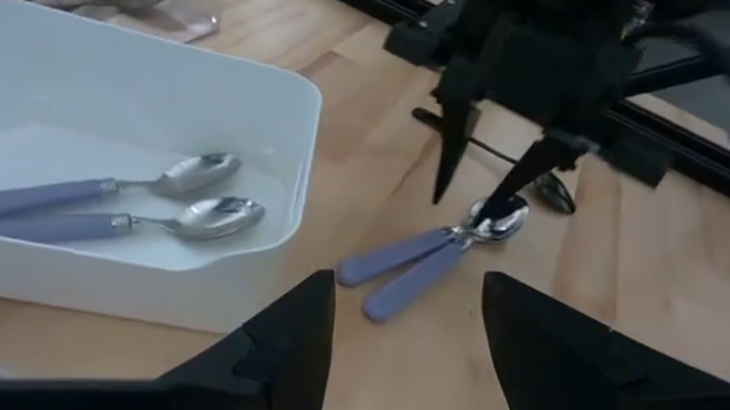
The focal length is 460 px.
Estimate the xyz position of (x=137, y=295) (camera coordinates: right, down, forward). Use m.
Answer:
(-0.105, 0.042, 0.212)

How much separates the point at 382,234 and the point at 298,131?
8.9cm

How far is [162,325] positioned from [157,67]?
0.498 feet

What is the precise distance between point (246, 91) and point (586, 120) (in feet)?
0.645

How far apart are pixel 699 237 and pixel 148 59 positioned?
0.488 metres

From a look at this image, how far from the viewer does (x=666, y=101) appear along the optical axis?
0.642 meters

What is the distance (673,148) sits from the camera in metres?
0.504

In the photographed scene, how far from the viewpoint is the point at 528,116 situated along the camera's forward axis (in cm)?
23.4

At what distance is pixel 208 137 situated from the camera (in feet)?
1.013

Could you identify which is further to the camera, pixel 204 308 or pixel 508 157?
pixel 508 157

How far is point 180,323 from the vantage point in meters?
0.233

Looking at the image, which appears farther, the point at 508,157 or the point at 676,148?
the point at 676,148

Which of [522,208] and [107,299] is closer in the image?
[107,299]

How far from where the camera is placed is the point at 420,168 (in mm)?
382

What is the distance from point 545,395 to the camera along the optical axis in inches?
2.96

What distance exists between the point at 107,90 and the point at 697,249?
49.7 cm

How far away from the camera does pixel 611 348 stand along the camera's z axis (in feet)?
0.222

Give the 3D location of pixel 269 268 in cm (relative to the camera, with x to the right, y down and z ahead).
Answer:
(-4.2, 2.8, 20.4)

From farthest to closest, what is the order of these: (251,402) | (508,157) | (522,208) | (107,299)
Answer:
(508,157)
(522,208)
(107,299)
(251,402)

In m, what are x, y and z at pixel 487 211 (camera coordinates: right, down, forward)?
(0.091, 0.005, 0.343)

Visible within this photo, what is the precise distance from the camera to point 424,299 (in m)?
0.290

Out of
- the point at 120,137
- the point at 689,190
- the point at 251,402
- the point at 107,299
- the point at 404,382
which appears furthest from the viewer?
the point at 689,190

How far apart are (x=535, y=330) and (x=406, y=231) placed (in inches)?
9.87
